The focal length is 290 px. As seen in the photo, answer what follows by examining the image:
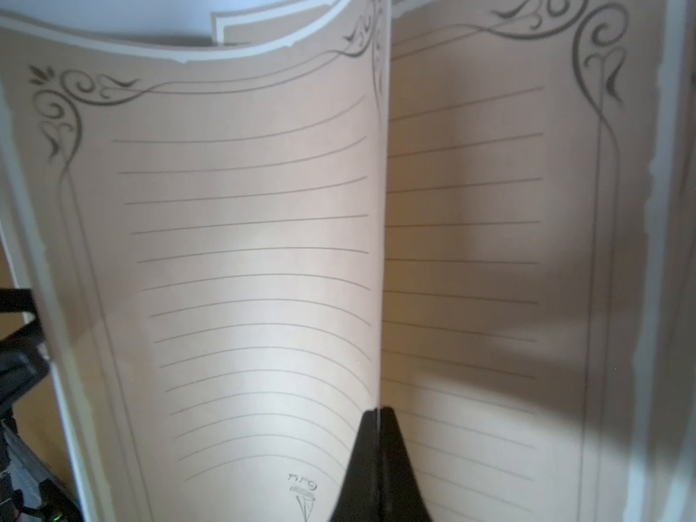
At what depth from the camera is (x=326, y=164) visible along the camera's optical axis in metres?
0.117

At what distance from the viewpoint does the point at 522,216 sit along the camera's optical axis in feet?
0.277

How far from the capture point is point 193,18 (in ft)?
0.397

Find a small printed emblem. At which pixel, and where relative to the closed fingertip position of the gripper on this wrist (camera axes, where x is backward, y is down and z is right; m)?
(304, 493), offset (-0.057, 0.061, -0.030)

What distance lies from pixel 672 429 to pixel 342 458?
0.123 metres

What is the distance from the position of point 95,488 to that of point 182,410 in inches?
1.52

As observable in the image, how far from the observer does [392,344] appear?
0.383 feet

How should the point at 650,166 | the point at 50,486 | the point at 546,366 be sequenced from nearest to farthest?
the point at 650,166 → the point at 546,366 → the point at 50,486

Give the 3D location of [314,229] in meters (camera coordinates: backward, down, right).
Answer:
(-0.125, -0.013, -0.014)

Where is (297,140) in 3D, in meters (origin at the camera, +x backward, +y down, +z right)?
(-0.121, -0.046, -0.020)

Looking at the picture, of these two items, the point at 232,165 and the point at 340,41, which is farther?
the point at 232,165

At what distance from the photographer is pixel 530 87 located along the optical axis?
0.255 ft

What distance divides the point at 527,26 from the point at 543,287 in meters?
0.069

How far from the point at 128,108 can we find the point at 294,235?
79 mm

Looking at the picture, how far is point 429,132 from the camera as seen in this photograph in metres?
0.095

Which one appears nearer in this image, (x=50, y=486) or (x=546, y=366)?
(x=546, y=366)

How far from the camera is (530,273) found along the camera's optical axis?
0.285ft

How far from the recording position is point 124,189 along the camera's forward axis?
0.126m
